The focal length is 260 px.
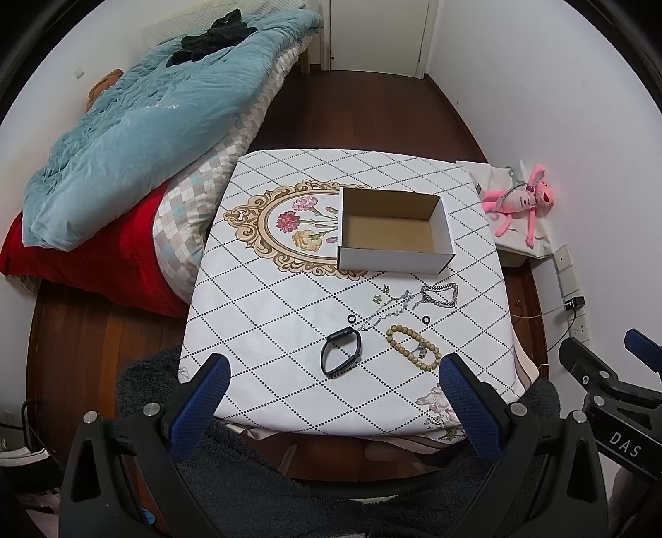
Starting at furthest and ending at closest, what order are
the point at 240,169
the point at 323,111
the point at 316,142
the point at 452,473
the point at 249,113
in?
the point at 323,111 → the point at 316,142 → the point at 249,113 → the point at 240,169 → the point at 452,473

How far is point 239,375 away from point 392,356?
0.234 metres

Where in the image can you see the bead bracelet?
[413, 346]

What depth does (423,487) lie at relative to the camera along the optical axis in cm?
28.1

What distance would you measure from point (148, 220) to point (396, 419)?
578 mm

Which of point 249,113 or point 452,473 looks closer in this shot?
point 452,473

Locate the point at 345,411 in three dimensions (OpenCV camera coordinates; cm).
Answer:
(1.8, 18.7, 33.4)

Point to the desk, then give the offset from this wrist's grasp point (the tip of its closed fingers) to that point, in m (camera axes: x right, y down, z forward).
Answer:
[264,314], offset (-0.107, 0.017, 0.260)

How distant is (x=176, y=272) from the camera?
1.503 feet

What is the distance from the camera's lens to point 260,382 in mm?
348

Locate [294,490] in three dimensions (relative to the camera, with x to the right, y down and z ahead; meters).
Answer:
(-0.055, 0.306, 0.277)

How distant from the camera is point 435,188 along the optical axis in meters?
0.505

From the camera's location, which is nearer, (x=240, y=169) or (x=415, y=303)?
(x=415, y=303)

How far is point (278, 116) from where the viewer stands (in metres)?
1.346

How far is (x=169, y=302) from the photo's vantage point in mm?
536

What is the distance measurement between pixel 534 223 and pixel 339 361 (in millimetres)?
902

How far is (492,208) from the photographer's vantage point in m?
0.789

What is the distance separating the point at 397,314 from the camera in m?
0.391

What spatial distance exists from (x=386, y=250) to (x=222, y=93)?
0.585 metres
